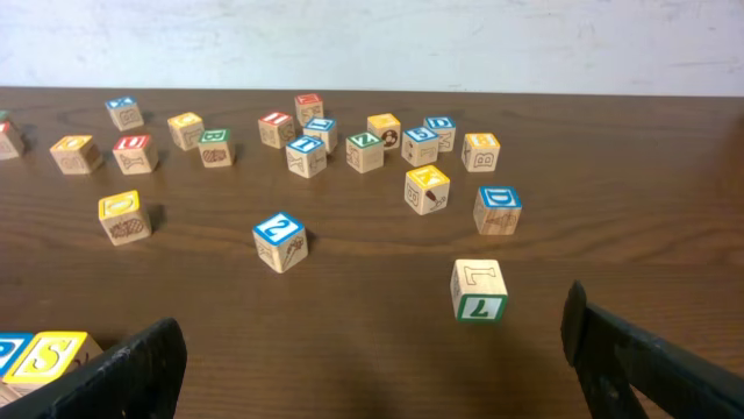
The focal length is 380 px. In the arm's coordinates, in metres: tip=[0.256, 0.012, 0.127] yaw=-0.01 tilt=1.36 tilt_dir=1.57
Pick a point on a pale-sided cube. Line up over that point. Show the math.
Pale-sided cube: pixel (280, 238)
Going straight down, the gripper lands: below the picture
Error right in the picture ≈ -0.067 m
Error up in the picture ≈ 0.155 m
Picture right, in the arm's axes = (cos(yaw), sin(yaw)) = (cos(-0.01), sin(-0.01)) = (1.000, -0.010)
Picture up, in the arm's axes = (-sin(yaw), cos(yaw)) = (0.010, 1.000)
Move = error right · picture right + error up · picture up = -0.067 · (1.000, -0.010) + 0.155 · (0.010, 1.000) = (-0.065, 0.156) m
Target = tip + move = (0.256, 0.012) + (-0.065, 0.156) = (0.191, 0.168) m
Length of the move = √((-0.065)² + 0.156²) = 0.169 m
Already lined up (within 0.02 m)? 0.169 ≥ 0.02, so no
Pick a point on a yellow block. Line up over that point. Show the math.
Yellow block: pixel (120, 204)
Going straight down, the gripper lands: below the picture
Error right in the picture ≈ -0.208 m
Error up in the picture ≈ 0.194 m
Picture right, in the arm's axes = (cos(yaw), sin(yaw)) = (cos(-0.01), sin(-0.01)) = (1.000, -0.010)
Picture up, in the arm's axes = (-sin(yaw), cos(yaw)) = (0.010, 1.000)
Move = error right · picture right + error up · picture up = -0.208 · (1.000, -0.010) + 0.194 · (0.010, 1.000) = (-0.206, 0.196) m
Target = tip + move = (0.256, 0.012) + (-0.206, 0.196) = (0.050, 0.208) m
Length of the move = √((-0.206)² + 0.196²) = 0.284 m
Already lined up (within 0.02 m)? 0.284 ≥ 0.02, so no
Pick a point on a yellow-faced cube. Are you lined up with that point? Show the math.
Yellow-faced cube: pixel (427, 182)
Going straight down, the gripper lands: below the picture
Error right in the picture ≈ 0.050 m
Error up in the picture ≈ 0.230 m
Picture right, in the arm's axes = (cos(yaw), sin(yaw)) = (cos(-0.01), sin(-0.01)) = (1.000, -0.010)
Picture up, in the arm's axes = (-sin(yaw), cos(yaw)) = (0.010, 1.000)
Move = error right · picture right + error up · picture up = 0.050 · (1.000, -0.010) + 0.230 · (0.010, 1.000) = (0.052, 0.230) m
Target = tip + move = (0.256, 0.012) + (0.052, 0.230) = (0.308, 0.242) m
Length of the move = √(0.052² + 0.230²) = 0.236 m
Lined up (within 0.02 m)? 0.236 ≥ 0.02, so no
